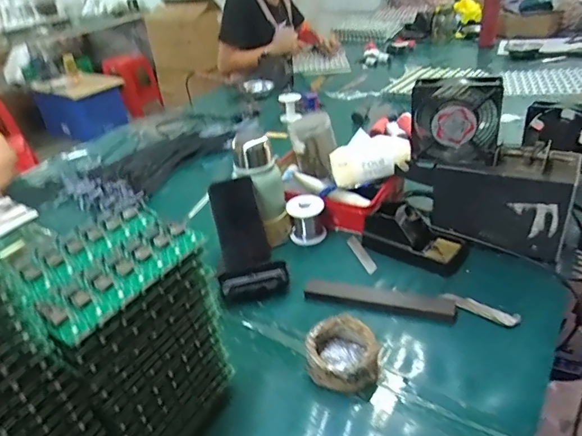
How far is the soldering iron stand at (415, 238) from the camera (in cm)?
71.2
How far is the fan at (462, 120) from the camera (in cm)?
65.7
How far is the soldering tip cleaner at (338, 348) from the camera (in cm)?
54.1
